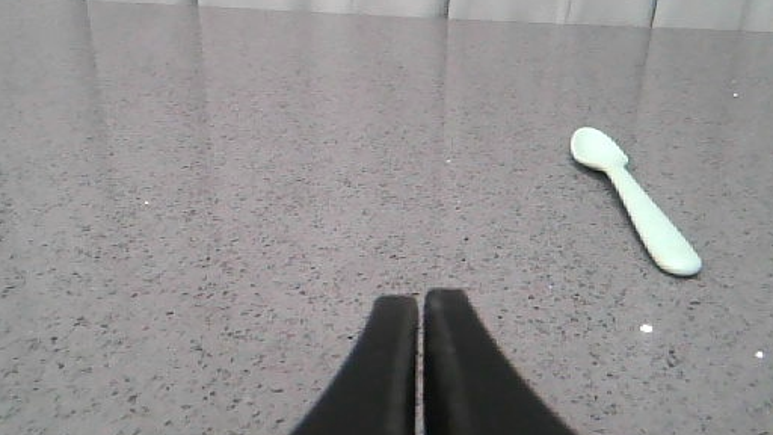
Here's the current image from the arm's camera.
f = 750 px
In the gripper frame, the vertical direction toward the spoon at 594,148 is down.
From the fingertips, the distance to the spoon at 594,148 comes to 365 millimetres.
